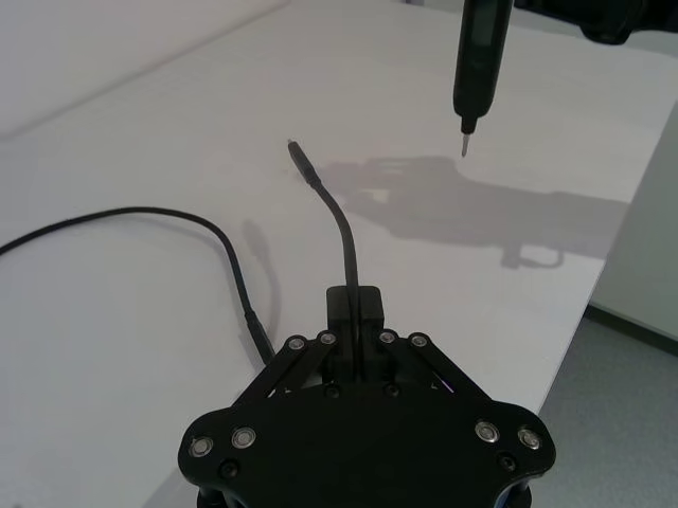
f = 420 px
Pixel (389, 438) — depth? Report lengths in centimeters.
9.7 cm.
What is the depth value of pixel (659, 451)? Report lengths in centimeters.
92.4 cm.
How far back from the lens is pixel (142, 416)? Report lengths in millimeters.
214 mm.
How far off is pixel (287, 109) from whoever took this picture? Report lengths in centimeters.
42.6 cm.
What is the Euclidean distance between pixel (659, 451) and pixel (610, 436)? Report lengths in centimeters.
10.0 cm.
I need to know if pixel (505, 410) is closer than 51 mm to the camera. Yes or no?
No.
